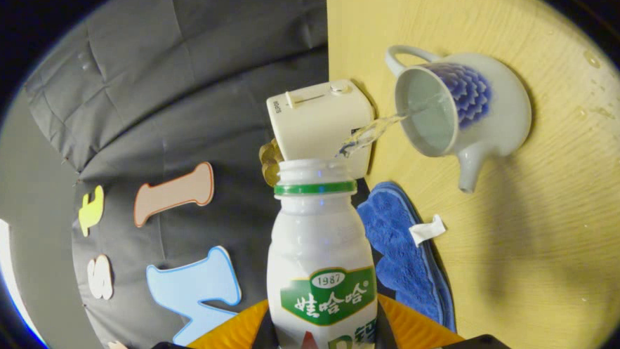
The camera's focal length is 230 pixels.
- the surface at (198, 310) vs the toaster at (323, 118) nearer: The toaster at (323, 118)
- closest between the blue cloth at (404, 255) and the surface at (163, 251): The blue cloth at (404, 255)
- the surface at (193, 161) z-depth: 45cm
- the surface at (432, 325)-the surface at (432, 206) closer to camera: The surface at (432, 325)
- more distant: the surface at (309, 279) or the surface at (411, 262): The surface at (411, 262)
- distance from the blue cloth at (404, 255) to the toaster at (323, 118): 26cm
